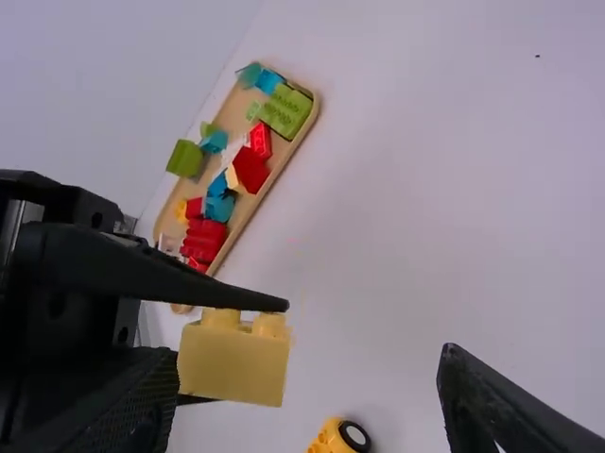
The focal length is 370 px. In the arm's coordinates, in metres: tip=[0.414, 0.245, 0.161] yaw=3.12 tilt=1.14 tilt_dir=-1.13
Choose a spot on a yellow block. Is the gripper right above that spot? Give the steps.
Yellow block: pixel (232, 362)
Going straight down, the gripper lands at: (540, 401)
Error right in the image ≈ -0.027 m
Error up in the image ≈ 0.003 m
Image right, in the arm's axes = (cos(yaw), sin(yaw)) = (cos(3.12), sin(3.12)) = (-1.000, 0.022)
Image up, in the arm's axes = (-sin(yaw), cos(yaw)) = (-0.022, -1.000)
Move = error right × image right + error up × image up = -0.027 × (-1.000, 0.022) + 0.003 × (-0.022, -1.000) = (0.027, -0.004) m
Target = tip + move = (0.414, 0.245) + (0.027, -0.004) = (0.441, 0.241) m
Distance to move = √(0.027² + (-0.004)²) = 0.027 m
Lined up (within 0.02 m)? 0.027 ≥ 0.02, so no
